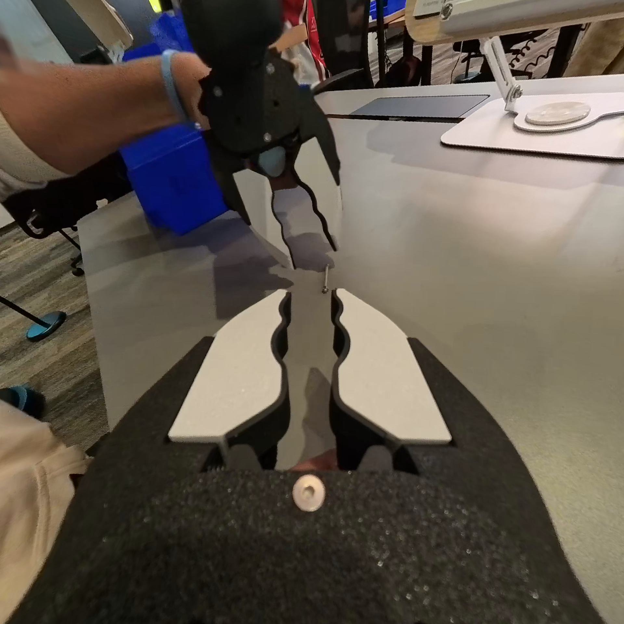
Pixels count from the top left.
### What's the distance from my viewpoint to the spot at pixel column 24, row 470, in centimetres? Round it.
26 cm

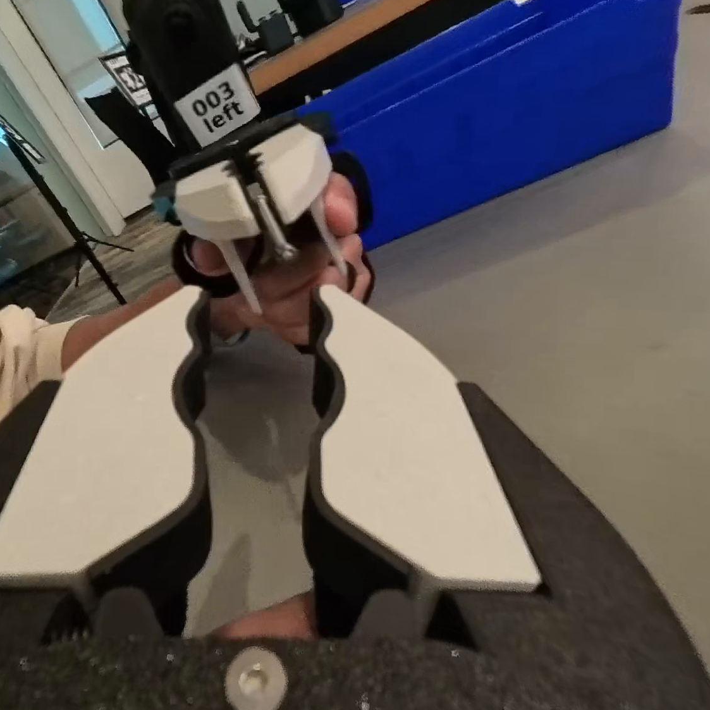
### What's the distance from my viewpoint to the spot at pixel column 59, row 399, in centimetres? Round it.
8 cm

